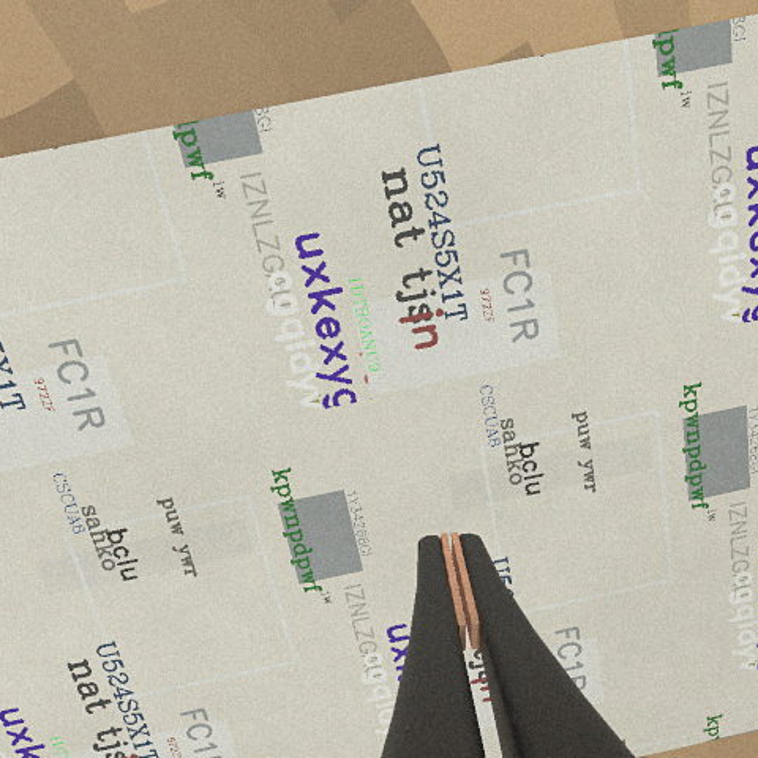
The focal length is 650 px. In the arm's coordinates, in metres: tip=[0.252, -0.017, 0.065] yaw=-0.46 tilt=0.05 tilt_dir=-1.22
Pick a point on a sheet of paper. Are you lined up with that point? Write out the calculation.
Sheet of paper: at (433, 349)
Going straight down, the gripper lands at: (419, 434)
Error right in the picture ≈ 0.005 m
Error up in the picture ≈ 0.022 m
Picture right, in the arm's axes = (cos(yaw), sin(yaw)) = (cos(-0.46), sin(-0.46)) = (0.896, -0.444)
Picture up, in the arm's axes = (-sin(yaw), cos(yaw)) = (0.444, 0.896)
Move = error right · picture right + error up · picture up = 0.005 · (0.896, -0.444) + 0.022 · (0.444, 0.896) = (0.014, 0.017) m
New position = tip + move = (0.252, -0.017) + (0.014, 0.017) = (0.266, 0.000) m
Distance to move = √(0.014² + 0.017²) = 0.022 m
Lined up (within 0.02 m)? 0.022 ≥ 0.02, so no
